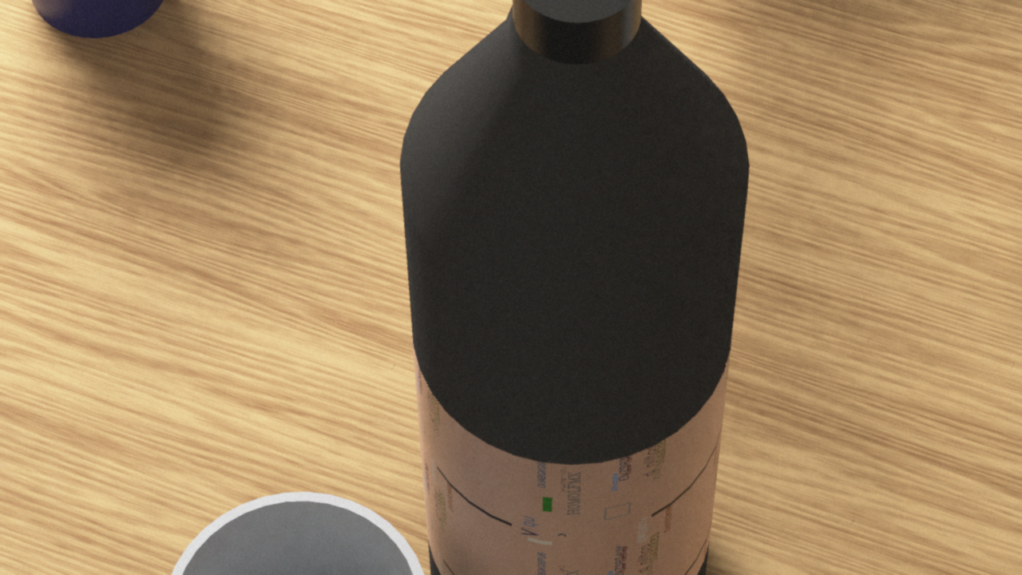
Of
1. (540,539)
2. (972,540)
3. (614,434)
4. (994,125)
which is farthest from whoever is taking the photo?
(994,125)

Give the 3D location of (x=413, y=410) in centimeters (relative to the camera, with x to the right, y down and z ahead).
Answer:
(-3.2, 4.1, 94.6)

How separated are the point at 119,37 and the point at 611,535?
1.076 feet

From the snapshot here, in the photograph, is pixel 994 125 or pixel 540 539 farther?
pixel 994 125

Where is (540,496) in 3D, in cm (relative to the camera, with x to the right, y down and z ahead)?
(0.8, 5.7, 77.6)

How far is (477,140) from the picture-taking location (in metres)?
0.683

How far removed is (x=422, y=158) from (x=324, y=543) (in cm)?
19.6

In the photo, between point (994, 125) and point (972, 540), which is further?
point (994, 125)

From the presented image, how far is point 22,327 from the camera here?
3.165 feet

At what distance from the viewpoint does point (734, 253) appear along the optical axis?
2.361 ft

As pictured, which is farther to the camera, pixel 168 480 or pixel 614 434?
pixel 168 480

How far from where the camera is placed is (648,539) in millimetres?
809

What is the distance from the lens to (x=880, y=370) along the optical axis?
95.2 cm

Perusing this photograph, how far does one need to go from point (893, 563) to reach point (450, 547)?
0.159 metres

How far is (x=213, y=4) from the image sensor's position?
3.400ft

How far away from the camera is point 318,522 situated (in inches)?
33.52

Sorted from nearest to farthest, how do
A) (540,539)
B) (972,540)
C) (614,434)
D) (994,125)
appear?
(614,434), (540,539), (972,540), (994,125)

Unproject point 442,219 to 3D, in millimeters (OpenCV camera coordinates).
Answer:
(-17, -17, 698)

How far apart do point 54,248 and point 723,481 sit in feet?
0.802

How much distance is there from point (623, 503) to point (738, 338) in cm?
18.7

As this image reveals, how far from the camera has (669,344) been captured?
720mm

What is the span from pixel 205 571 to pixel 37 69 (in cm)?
25.2

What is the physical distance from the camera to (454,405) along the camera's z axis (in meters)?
0.760
